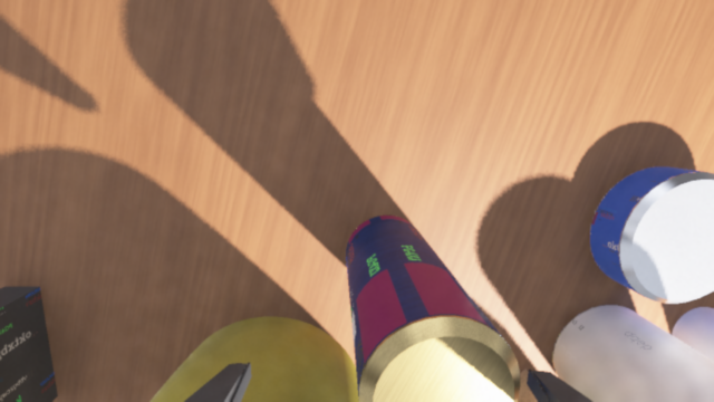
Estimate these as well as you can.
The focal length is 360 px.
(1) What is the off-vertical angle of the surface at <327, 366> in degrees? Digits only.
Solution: 6
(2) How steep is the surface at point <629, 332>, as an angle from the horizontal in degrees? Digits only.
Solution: 90
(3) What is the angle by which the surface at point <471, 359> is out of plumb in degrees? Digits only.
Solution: 90
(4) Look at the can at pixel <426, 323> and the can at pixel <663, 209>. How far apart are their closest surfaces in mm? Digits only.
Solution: 114
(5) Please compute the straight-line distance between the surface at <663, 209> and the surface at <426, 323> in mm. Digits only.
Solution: 192
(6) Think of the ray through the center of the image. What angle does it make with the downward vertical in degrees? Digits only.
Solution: 13
